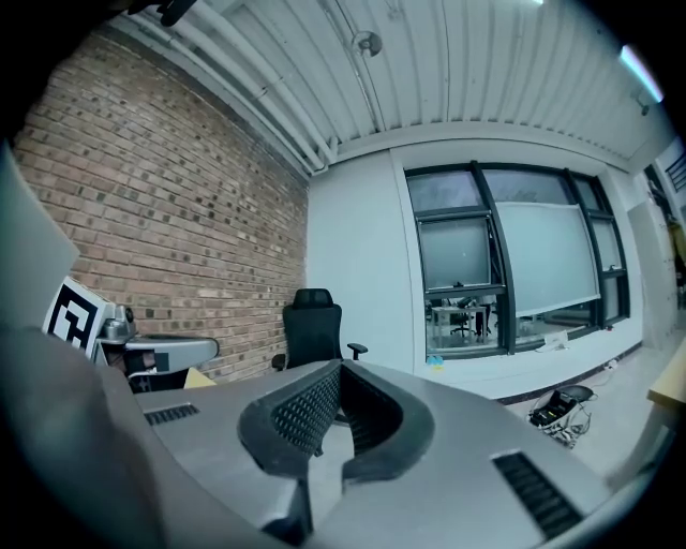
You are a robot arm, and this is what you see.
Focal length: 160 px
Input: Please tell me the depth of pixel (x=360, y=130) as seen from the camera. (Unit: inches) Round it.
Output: Maybe 58 in.
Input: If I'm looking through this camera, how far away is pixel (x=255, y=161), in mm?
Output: Looks like 1085 mm.
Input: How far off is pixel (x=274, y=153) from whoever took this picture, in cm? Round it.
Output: I'd say 130 cm.
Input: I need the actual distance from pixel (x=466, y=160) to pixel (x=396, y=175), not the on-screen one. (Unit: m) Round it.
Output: Estimated: 1.07 m.
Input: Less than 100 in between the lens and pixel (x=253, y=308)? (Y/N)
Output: Y
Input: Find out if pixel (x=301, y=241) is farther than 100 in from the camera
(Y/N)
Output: N
